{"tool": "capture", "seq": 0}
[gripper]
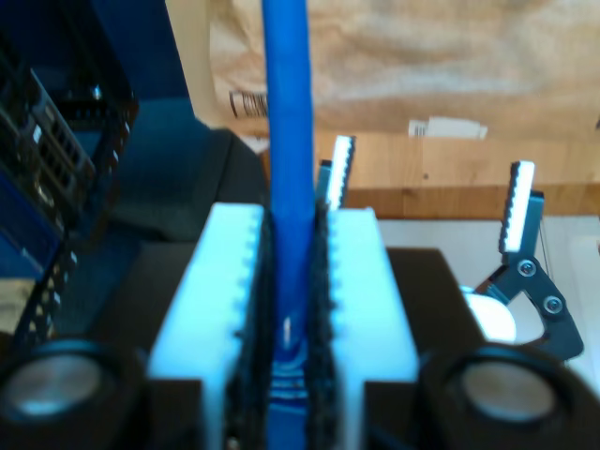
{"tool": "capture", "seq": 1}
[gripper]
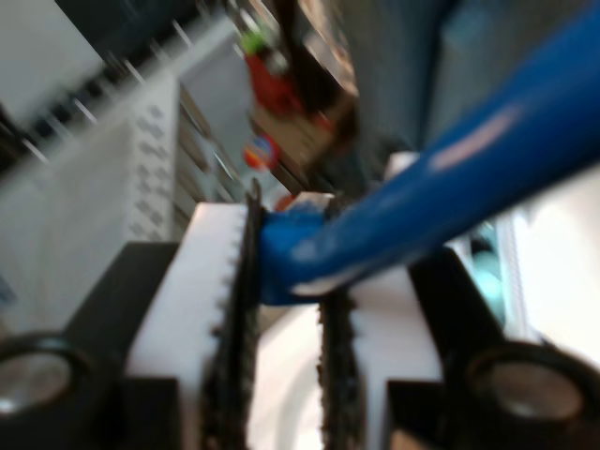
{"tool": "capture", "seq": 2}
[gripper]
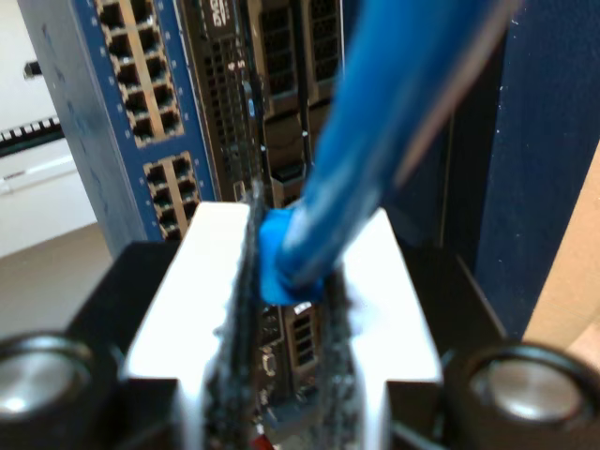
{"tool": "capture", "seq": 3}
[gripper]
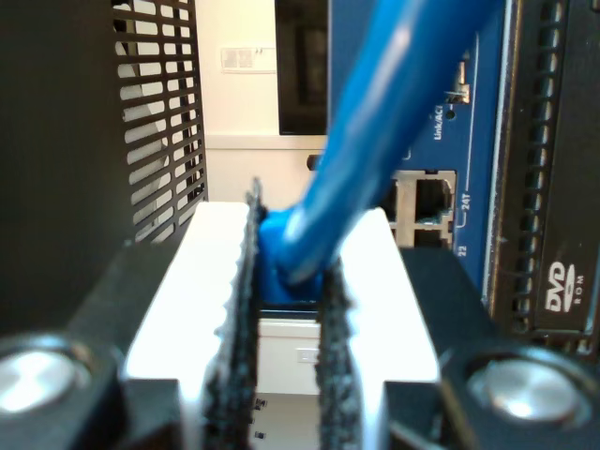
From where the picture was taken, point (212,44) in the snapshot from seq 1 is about 3447 millimeters away.
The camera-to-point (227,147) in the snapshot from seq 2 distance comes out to 318 millimeters.
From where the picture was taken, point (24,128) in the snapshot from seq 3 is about 291 millimeters away.
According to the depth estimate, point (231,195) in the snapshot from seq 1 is 4265 millimeters from the camera.
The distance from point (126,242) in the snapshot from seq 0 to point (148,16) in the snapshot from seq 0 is 619 millimeters.
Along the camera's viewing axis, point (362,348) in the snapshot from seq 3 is 69 millimeters out.
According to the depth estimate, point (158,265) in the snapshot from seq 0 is 86 millimeters from the camera.
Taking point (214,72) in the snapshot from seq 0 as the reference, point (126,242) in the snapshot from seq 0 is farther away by 565 millimeters.
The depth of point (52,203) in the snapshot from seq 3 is 316 millimeters.
